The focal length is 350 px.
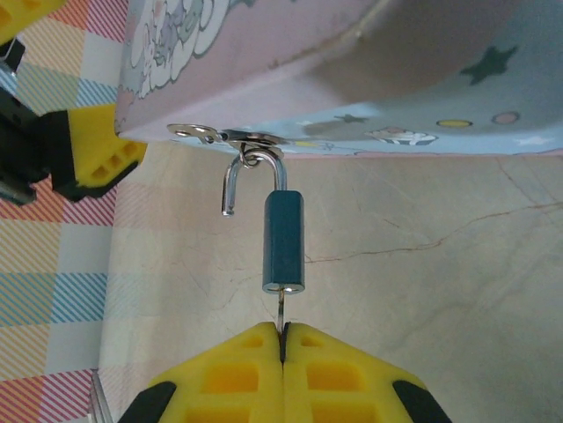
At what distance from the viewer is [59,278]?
596mm

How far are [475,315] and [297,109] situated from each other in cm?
7.3

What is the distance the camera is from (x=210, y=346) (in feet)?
0.744

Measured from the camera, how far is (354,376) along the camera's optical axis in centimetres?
7.0

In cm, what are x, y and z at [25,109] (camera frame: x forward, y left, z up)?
(21.8, 16.1, 6.6)

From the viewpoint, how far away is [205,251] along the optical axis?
0.814 feet

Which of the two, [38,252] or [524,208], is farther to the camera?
[38,252]

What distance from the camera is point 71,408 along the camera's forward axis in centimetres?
60.7

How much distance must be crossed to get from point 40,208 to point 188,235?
447 millimetres

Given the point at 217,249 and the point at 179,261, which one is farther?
the point at 179,261

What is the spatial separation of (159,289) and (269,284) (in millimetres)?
273

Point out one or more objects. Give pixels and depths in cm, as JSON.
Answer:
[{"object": "padlock", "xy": [283, 241], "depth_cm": 9.0}]

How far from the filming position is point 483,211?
3.69 inches

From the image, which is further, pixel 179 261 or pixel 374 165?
pixel 179 261

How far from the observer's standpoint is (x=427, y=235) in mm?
107

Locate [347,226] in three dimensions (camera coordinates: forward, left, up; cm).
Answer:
(13.6, -2.7, -0.5)

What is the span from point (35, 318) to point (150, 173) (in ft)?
1.253

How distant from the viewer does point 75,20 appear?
0.613 metres
